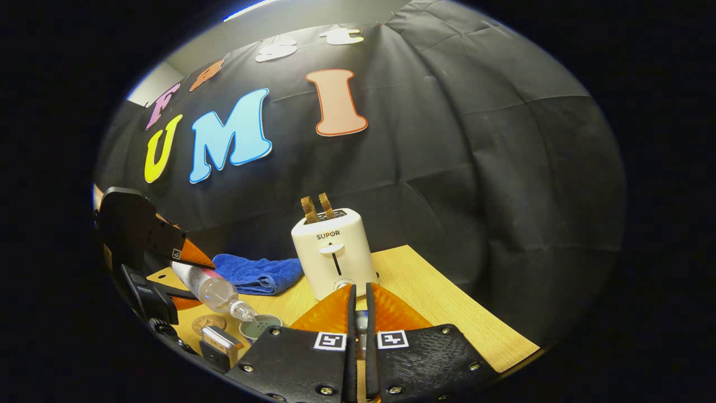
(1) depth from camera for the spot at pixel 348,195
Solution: 52.4 centimetres
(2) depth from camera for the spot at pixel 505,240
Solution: 32.1 centimetres
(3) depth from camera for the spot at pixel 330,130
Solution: 50.0 centimetres
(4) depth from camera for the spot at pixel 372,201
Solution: 53.3 centimetres
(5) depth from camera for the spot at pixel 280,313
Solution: 25.0 centimetres
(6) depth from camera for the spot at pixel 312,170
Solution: 50.0 centimetres
